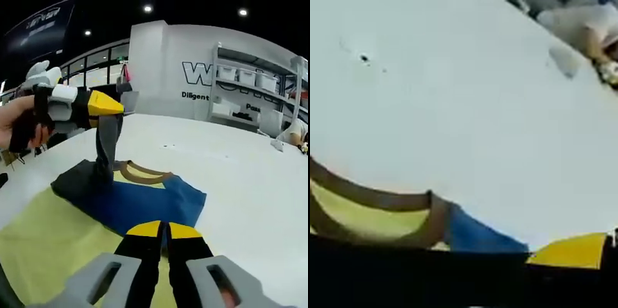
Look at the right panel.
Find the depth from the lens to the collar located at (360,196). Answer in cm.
25.4 cm.
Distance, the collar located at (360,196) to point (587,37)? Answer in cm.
Close to 138.2 cm.
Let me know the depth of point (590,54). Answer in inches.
Estimated at 50.7 in.
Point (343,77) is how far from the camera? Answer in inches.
Approximately 12.6 in.
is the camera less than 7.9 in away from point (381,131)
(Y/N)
N
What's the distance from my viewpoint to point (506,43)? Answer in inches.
That's 27.9 in.
